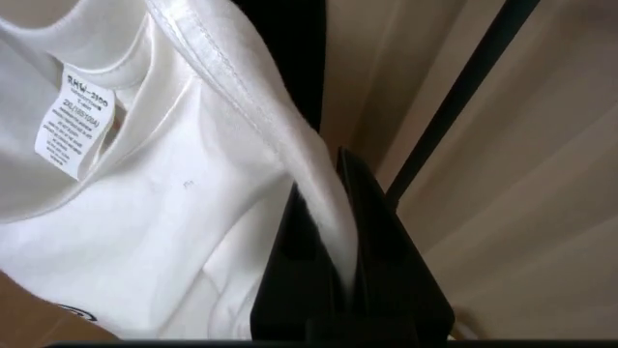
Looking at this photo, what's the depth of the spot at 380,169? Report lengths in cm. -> The camera is 75.6 cm from the spot at 380,169.
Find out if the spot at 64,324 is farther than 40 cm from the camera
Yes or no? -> Yes.
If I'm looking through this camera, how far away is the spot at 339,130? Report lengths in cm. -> Around 73.4 cm.
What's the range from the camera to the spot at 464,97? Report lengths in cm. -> 27.6 cm, roughly.
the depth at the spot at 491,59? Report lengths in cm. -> Maybe 24.5 cm.
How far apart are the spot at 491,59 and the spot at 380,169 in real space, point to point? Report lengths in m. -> They're about 0.519 m apart.
